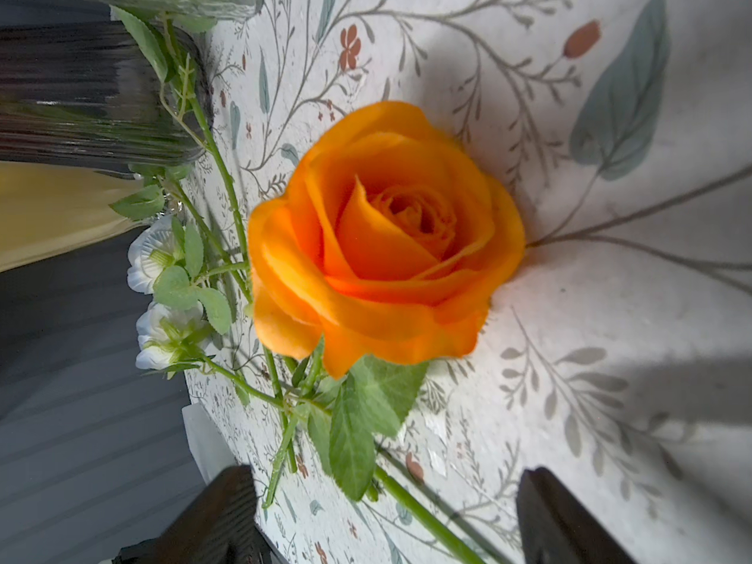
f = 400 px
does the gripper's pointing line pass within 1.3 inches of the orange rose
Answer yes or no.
No.
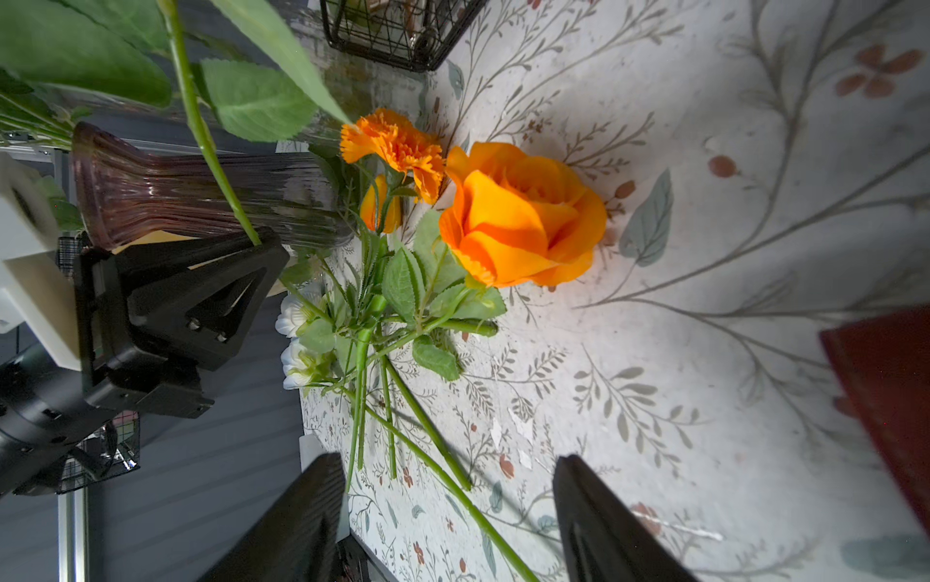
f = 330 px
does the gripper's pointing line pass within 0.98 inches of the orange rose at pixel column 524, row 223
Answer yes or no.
No.
